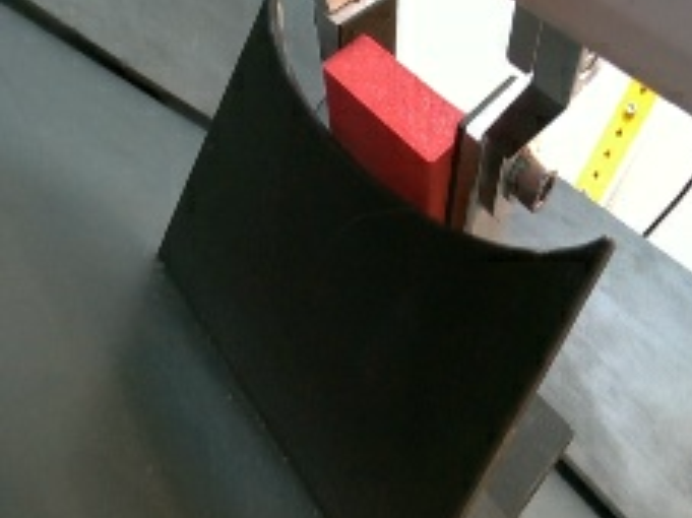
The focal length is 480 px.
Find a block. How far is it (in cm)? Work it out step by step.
Location: (382, 114)
Endpoints: (323, 66), (450, 171)
Size in pixels = √((450 − 323)² + (171 − 66)²) = 165 px
Physical size ≈ 3.9 cm
Depth = focal length × physical size ÷ size in pixels = 480 × 3.9 ÷ 165 = 11.3 cm
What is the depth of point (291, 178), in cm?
13.5
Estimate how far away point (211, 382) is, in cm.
12.7
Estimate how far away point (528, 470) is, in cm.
17.6
